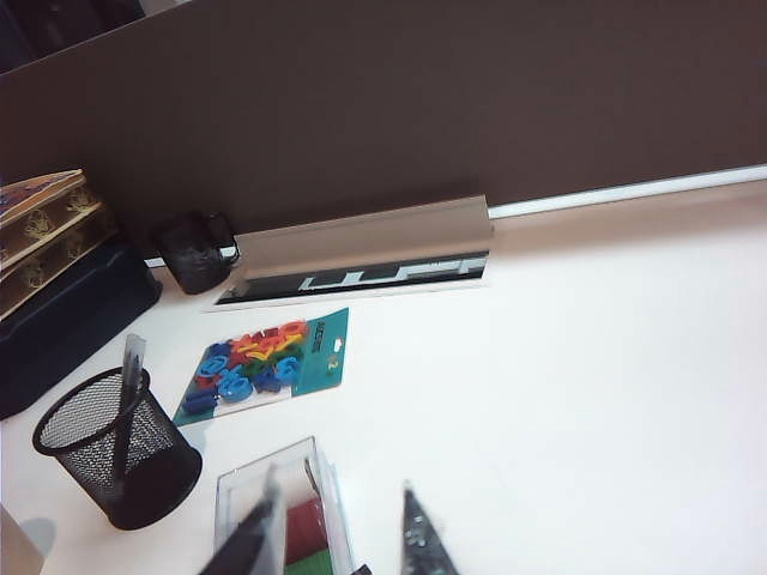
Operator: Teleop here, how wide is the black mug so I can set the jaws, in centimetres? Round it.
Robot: Probably around 10 centimetres.
